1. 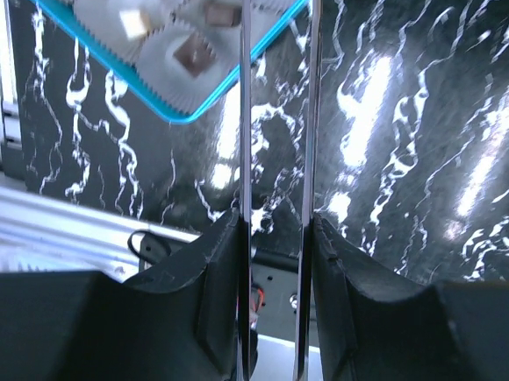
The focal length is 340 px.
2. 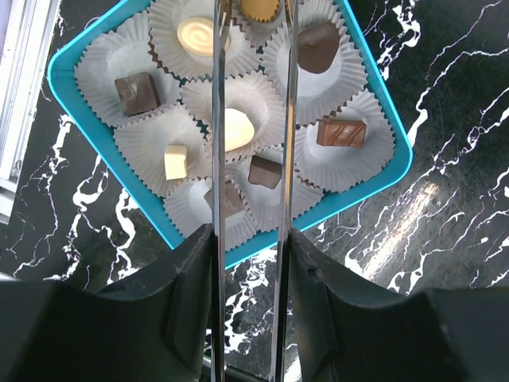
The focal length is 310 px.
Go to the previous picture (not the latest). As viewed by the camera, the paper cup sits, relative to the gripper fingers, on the left.
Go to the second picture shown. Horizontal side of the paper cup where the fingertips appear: left
